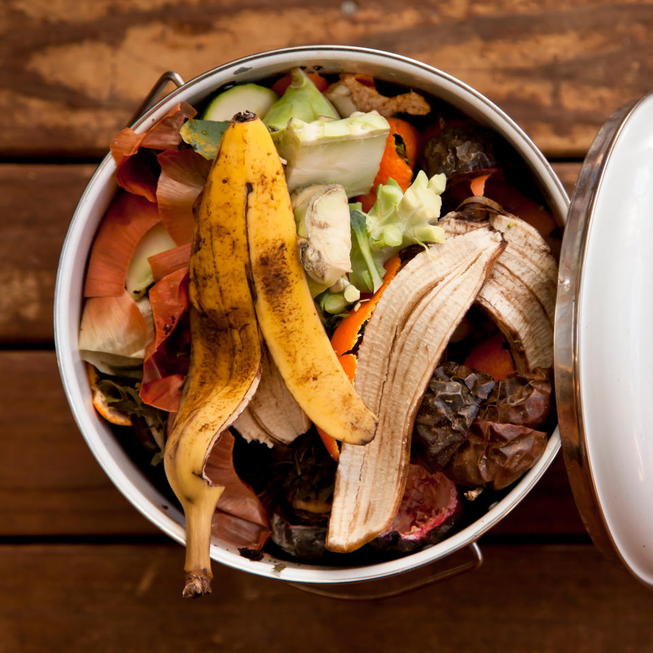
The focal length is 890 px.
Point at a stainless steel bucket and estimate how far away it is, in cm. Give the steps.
Position in the image: (87, 233)
Opposite edges: (213, 556), (352, 49)
Size in pixels = √((352 - 213)² + (556 - 49)²) = 526 px
True size ≈ 21.5 cm
Depth = focal length · true size / size in pixels = 890 · 21.5 / 526 = 36.4 cm
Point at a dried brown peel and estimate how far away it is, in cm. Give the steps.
Position in the image: (403, 377)
Opposite edges: (338, 551), (455, 238)
Size in pixels = √((455 - 338)² + (551 - 238)²) = 334 px
True size ≈ 13.3 cm
Depth = focal length · true size / size in pixels = 890 · 13.3 / 334 = 35.4 cm
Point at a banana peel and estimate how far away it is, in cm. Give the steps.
Position in the image: (232, 322)
Opposite edges: (208, 591), (262, 125)
Size in pixels = √((262 - 208)² + (591 - 125)²) = 469 px
True size ≈ 17.5 cm
Depth = focal length · true size / size in pixels = 890 · 17.5 / 469 = 33.2 cm
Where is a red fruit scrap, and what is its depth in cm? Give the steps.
Position in the image: (424, 505)
Opposite edges: (404, 540), (442, 473)
Size in pixels = √((442 - 404)² + (540 - 473)²) = 77 px
True size ≈ 3.2 cm
Depth = focal length · true size / size in pixels = 890 · 3.2 / 77 = 37.0 cm
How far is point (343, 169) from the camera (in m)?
0.352
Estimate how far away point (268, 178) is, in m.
0.331
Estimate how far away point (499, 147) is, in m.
0.377
